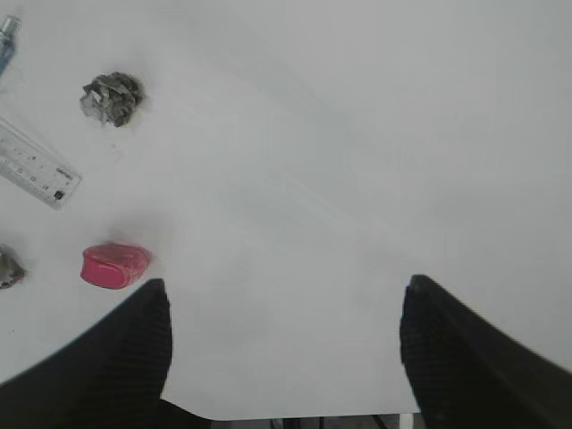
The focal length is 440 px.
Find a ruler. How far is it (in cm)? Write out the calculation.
Position in the image: (32, 169)
Edges: (19, 186), (42, 149)
Span in the image = √((42 − 19)² + (186 − 149)²) = 44 px
Physical span ≈ 3.1 cm
Depth = focal length × physical span / span in the image = 440 × 3.1 / 44 = 31.0 cm
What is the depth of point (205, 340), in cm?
33.3
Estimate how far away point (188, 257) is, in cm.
32.3
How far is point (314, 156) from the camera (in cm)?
30.9
